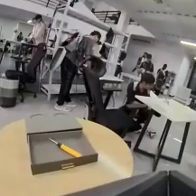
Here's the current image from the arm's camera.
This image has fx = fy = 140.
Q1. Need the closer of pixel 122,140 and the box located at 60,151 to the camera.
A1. the box located at 60,151

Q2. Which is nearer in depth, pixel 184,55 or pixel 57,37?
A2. pixel 57,37

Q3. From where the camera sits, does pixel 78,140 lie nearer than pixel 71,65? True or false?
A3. true

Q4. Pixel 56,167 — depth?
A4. 0.46 m

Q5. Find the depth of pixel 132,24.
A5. 5.06 m

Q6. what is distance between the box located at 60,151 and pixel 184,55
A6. 4.91 m

